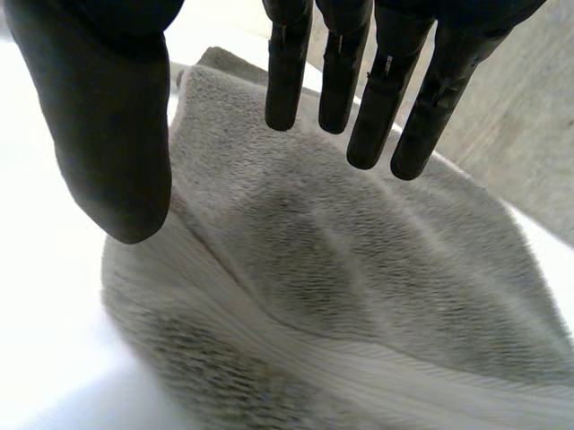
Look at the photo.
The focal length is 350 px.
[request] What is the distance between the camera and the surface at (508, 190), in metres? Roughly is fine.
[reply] 0.61 m from the camera.
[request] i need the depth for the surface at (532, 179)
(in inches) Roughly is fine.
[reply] It's about 23 in away.
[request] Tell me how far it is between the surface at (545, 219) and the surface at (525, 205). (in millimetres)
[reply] 37 mm or so.
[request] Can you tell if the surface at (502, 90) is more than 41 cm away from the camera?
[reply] Yes
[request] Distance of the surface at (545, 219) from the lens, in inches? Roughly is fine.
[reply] It's 23 in away.
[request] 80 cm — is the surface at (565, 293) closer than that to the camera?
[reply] Yes
